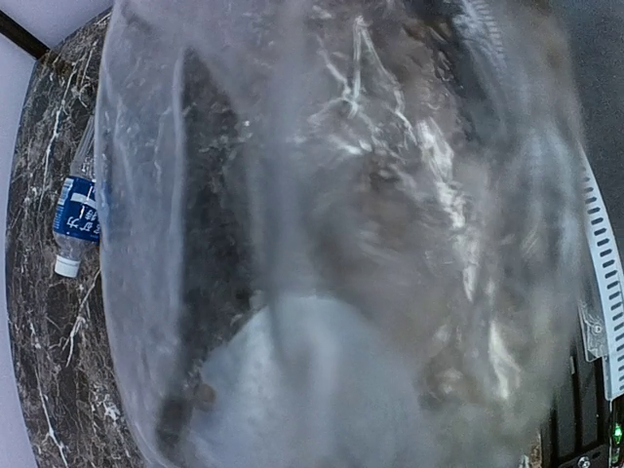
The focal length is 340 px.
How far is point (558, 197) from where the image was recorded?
26.4 centimetres

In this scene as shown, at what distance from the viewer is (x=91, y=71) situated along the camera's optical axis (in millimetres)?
441

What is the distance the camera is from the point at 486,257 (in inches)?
11.06

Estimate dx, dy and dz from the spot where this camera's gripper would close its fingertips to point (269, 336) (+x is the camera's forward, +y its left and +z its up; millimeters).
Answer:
(205, 34, -39)

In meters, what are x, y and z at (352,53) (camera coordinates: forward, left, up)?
(0.326, -0.053, 0.198)

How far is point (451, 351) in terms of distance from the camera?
0.28 metres

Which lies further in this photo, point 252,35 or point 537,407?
point 252,35

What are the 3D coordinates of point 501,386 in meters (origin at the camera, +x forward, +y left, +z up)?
(0.250, -0.182, -0.140)

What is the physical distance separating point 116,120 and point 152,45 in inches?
4.77

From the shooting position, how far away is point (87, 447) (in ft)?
1.05

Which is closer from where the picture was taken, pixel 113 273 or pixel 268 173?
pixel 268 173

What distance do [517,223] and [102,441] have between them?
1.760 ft

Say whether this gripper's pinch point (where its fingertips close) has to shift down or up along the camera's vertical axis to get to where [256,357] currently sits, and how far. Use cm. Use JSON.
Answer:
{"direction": "down", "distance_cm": 6.0}

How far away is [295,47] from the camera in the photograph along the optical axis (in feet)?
1.09

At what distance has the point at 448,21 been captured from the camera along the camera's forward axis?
315 millimetres

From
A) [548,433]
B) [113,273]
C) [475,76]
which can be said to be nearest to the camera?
[548,433]

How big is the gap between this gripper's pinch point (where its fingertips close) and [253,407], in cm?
22.2

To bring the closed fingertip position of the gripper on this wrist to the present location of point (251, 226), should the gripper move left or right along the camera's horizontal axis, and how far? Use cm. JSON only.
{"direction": "left", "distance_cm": 5.3}

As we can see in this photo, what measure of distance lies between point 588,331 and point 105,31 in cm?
81.7

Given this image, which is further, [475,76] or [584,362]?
[475,76]

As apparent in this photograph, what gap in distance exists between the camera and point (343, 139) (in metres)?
0.31

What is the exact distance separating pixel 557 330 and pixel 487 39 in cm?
32.3

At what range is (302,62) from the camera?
32.9cm

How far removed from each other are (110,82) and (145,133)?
14.9 centimetres

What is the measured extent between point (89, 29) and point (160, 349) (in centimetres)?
61.4

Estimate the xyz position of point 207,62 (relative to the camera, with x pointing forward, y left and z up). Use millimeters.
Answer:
(357, 117, 208)

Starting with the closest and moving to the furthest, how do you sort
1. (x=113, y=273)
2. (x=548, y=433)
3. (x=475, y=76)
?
(x=548, y=433)
(x=475, y=76)
(x=113, y=273)
